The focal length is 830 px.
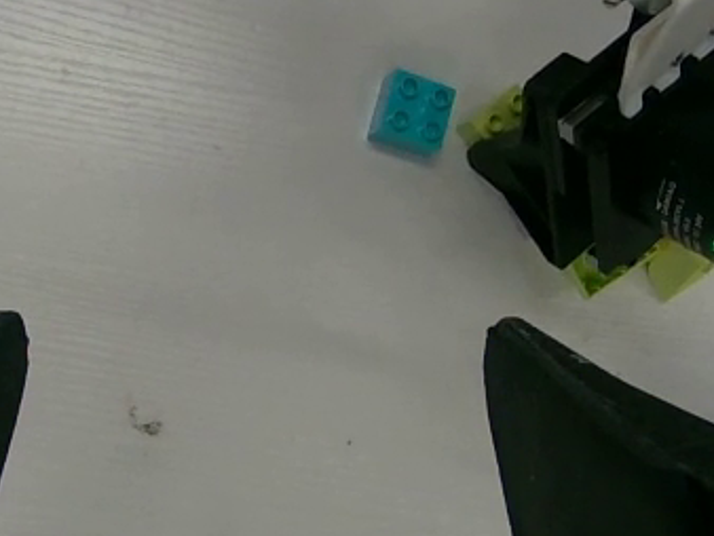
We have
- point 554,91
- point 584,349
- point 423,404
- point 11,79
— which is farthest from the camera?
point 584,349

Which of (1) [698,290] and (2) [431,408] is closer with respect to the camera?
(2) [431,408]

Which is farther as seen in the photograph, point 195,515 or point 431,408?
point 431,408

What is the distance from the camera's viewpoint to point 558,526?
112 mm

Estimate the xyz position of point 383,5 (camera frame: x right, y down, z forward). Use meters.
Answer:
(0.013, -0.128, 0.400)

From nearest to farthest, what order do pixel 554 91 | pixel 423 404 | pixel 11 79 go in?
pixel 554 91 < pixel 11 79 < pixel 423 404

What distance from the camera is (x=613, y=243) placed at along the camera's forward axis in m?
0.328

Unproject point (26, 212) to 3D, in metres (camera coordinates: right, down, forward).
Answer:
(-0.145, -0.024, 0.349)

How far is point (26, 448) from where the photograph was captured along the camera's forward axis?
346mm

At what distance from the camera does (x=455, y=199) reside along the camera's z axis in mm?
407

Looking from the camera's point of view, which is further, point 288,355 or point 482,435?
point 482,435

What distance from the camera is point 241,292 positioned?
37.5 cm

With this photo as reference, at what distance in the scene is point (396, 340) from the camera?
39.6 cm

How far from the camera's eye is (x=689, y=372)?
441 millimetres

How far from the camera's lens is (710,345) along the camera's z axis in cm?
44.5

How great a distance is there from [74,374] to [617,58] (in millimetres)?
252

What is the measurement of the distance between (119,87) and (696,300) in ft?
1.014

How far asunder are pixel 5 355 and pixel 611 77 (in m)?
0.230

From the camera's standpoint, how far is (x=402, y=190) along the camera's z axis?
0.400 meters

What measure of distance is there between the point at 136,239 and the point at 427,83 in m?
0.152

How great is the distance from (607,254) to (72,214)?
224mm

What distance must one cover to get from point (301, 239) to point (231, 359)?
0.064 m

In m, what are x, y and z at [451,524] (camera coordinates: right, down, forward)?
(0.044, 0.121, 0.400)
